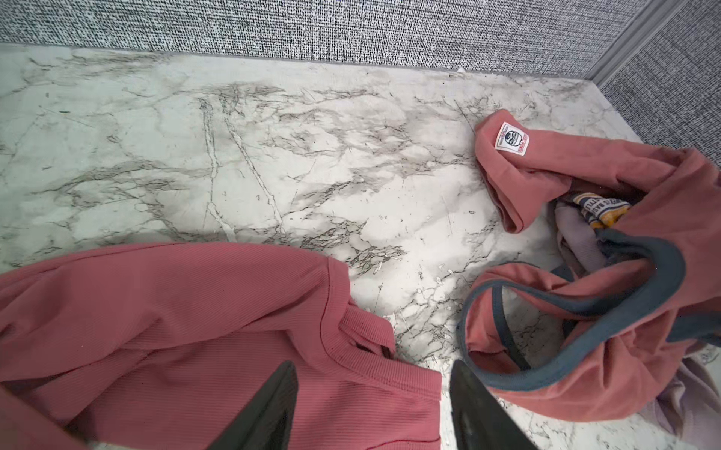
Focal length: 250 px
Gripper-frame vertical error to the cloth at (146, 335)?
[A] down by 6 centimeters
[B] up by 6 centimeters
A
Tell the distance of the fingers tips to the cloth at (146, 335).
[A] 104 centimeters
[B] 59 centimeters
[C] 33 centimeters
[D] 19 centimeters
D
